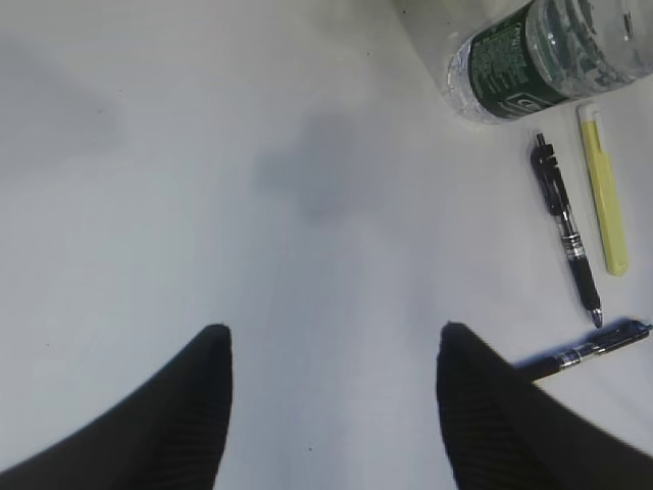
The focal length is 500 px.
Q1. Is a small leftward camera yaw a good way to centre the pen near column 566, row 240?
1: yes
2: no
A1. 2

Q2. If this photo were mirrored left to right, would the bottle near column 530, row 60 end up on the right half?
1: no
2: yes
A2. 1

